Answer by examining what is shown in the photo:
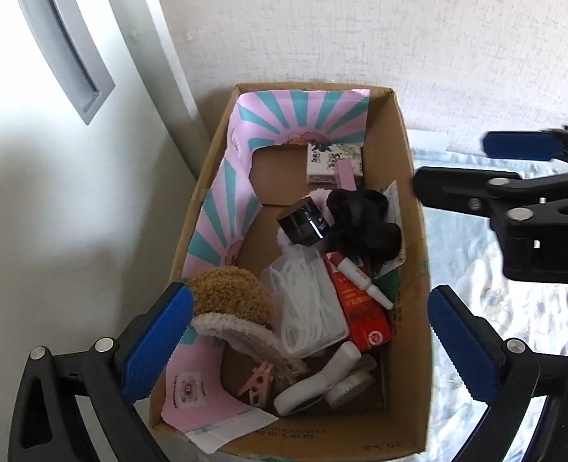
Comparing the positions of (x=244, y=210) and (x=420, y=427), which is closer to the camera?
(x=420, y=427)

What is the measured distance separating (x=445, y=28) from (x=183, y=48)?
0.243 meters

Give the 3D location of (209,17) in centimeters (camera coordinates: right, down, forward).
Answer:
(-7.0, -18.1, 18.4)

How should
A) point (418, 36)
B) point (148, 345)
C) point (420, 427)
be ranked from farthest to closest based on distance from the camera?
point (418, 36)
point (420, 427)
point (148, 345)

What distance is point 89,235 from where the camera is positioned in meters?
0.174

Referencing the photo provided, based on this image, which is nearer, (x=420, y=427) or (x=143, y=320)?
(x=143, y=320)

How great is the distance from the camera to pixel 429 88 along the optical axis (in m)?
0.232

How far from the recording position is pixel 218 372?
22.8 cm

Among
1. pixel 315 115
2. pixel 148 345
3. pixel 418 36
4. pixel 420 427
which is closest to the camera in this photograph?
pixel 148 345

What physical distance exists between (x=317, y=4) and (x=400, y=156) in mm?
148

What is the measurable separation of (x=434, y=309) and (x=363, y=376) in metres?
0.126

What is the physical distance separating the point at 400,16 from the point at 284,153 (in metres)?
0.205

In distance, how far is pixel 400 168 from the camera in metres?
0.211

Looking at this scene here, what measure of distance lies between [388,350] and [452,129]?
10.09 inches

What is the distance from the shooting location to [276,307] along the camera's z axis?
0.211m

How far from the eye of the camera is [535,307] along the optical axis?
0.746 ft

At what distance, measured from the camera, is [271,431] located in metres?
0.163

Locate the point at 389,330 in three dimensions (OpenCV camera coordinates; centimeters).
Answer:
(8.0, 7.8, 19.7)

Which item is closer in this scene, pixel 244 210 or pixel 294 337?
pixel 294 337

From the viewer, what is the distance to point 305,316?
0.202 metres

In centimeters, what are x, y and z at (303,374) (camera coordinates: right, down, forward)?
(1.4, 12.0, 21.2)

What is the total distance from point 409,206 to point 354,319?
0.095 metres

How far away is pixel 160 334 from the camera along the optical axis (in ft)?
0.280
